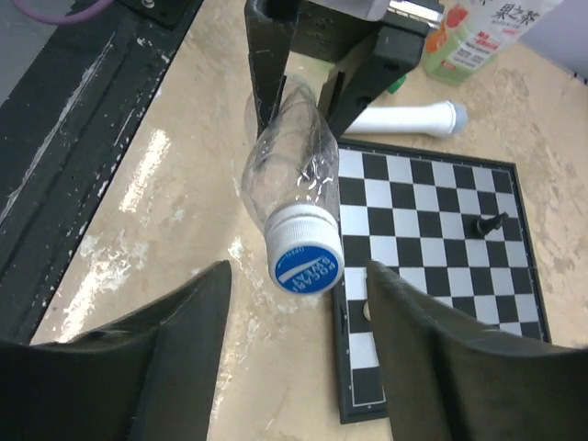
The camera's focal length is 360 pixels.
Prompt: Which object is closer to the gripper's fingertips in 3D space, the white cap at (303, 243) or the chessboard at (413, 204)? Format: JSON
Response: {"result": "white cap"}

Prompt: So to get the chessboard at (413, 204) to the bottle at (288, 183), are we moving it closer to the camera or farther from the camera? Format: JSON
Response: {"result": "closer"}

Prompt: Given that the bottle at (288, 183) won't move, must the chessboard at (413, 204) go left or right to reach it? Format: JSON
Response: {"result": "left"}

